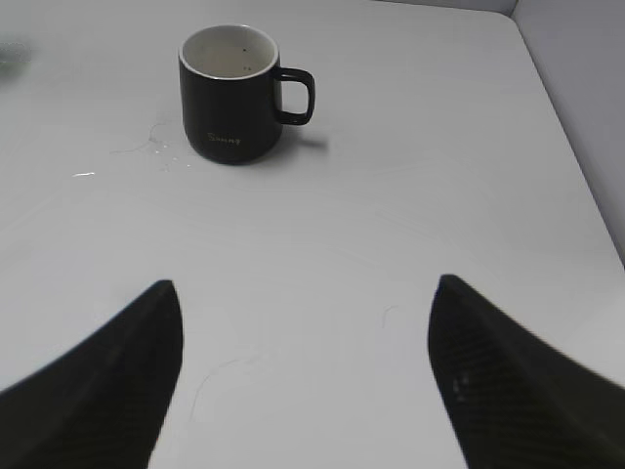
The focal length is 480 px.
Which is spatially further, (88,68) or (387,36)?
(387,36)

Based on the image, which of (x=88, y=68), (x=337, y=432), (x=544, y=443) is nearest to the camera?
(x=544, y=443)

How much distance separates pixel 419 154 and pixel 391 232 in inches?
3.95

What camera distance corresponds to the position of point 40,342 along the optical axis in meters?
0.316

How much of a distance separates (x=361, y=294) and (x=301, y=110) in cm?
21.2

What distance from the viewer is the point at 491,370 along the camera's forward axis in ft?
0.291

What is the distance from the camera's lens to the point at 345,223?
1.311ft

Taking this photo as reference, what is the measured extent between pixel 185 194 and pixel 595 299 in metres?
0.338

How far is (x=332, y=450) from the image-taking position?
29.2cm

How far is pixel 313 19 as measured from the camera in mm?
589

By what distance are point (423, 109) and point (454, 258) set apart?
183mm

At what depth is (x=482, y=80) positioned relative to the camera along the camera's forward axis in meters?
0.540

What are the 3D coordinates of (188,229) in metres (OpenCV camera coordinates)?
(-0.100, 0.010, 0.381)

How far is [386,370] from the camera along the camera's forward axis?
0.326 m

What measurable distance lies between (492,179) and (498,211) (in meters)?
0.039

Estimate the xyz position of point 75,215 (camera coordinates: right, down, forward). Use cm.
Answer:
(-18.8, -0.1, 38.0)

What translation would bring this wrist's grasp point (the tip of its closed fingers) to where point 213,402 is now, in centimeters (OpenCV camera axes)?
(-6.2, 9.1, 18.2)

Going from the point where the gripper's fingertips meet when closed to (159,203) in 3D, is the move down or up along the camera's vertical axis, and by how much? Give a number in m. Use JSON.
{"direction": "up", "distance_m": 0.036}

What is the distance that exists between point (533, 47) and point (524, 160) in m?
0.198

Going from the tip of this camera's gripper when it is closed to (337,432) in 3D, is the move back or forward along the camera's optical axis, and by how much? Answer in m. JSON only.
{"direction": "forward", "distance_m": 0.177}

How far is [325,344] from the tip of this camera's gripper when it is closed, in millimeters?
221

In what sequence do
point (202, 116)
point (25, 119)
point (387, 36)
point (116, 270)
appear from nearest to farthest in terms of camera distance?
point (116, 270) → point (202, 116) → point (25, 119) → point (387, 36)

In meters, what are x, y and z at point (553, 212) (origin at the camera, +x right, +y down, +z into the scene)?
(0.211, -0.004, 0.427)

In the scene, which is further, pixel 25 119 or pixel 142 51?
pixel 142 51

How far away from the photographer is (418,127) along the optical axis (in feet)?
1.583

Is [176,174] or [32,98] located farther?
[32,98]

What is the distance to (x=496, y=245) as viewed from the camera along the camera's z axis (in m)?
0.399
